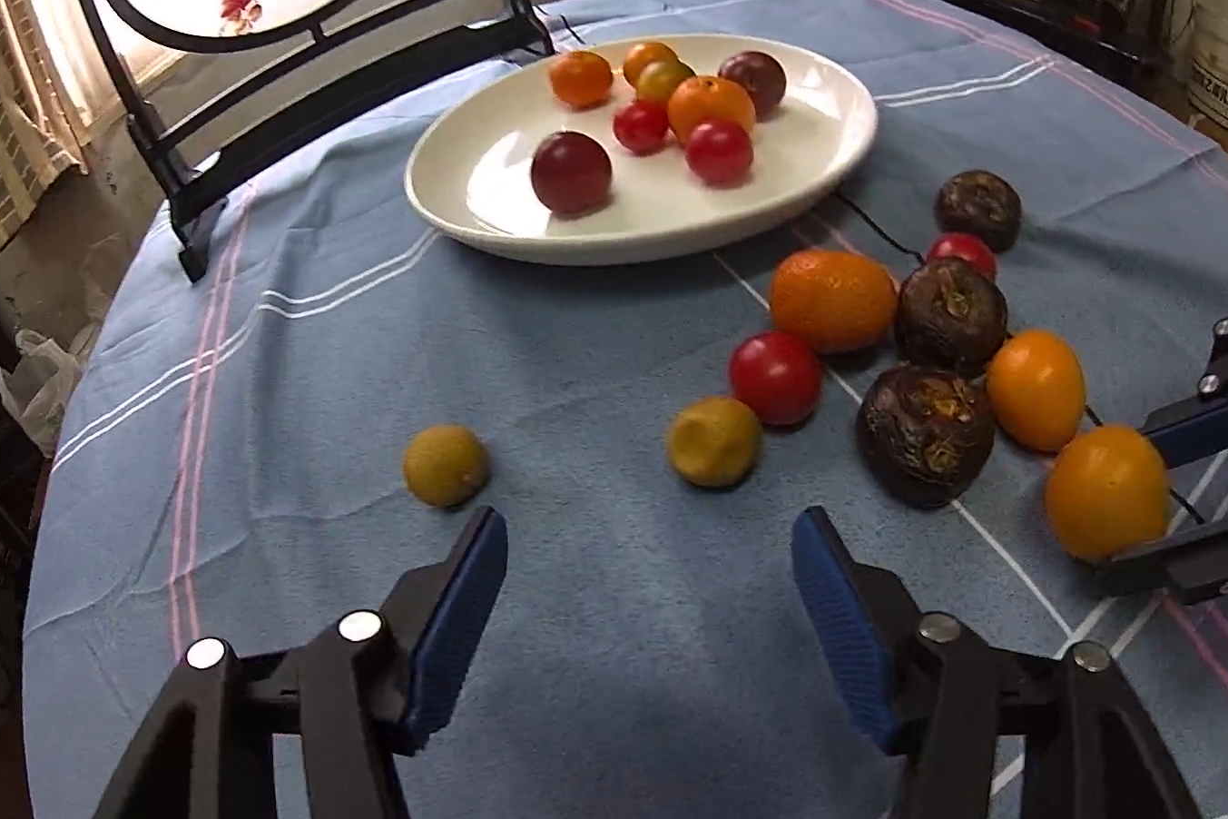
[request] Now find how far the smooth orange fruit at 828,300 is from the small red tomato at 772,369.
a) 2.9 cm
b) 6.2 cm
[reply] a)
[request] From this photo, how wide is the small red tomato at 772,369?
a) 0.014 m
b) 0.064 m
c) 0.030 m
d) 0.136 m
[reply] c)
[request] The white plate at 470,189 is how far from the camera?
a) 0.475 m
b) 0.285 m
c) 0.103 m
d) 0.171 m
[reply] b)
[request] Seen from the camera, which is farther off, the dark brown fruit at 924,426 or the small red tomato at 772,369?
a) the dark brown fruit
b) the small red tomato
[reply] b)
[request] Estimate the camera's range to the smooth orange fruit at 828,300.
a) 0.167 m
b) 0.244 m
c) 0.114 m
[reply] a)
